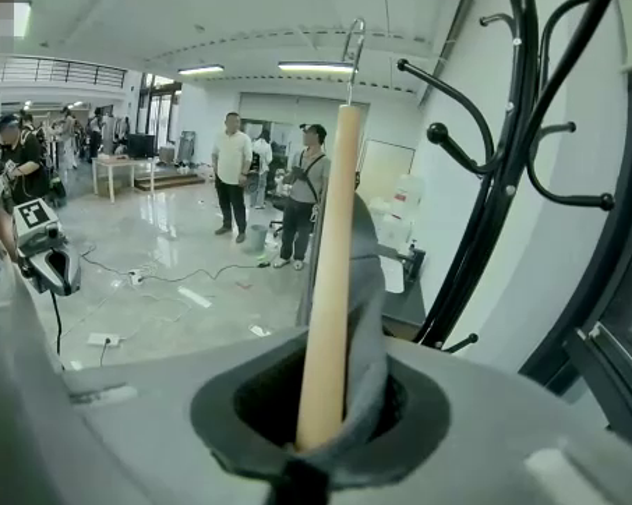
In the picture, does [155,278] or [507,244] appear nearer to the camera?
[507,244]

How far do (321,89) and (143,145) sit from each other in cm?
369.4

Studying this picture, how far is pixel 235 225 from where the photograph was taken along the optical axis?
3011 mm

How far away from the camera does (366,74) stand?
277.6cm

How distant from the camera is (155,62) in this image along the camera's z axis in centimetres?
262.7

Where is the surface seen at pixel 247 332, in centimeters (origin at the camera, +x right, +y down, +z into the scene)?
(-50.4, 60.0, 151.9)

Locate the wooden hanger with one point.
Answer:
(331, 268)

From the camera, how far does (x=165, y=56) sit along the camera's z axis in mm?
2549

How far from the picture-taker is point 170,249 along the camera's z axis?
219.0cm

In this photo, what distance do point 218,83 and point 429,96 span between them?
4.672 meters

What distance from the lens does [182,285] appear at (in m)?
1.771

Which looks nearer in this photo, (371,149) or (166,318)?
(166,318)

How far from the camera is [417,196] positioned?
174.5 centimetres

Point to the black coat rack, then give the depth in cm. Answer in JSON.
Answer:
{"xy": [515, 140], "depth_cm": 15.8}

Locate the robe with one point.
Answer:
(369,295)

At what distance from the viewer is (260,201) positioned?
3.692m

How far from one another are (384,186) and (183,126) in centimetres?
525.5

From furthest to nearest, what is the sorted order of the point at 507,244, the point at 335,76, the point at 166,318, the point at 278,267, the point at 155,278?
1. the point at 335,76
2. the point at 278,267
3. the point at 155,278
4. the point at 166,318
5. the point at 507,244

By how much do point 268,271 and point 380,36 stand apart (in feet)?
10.057

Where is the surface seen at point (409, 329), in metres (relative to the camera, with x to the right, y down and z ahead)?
(0.396, 0.344, 0.853)
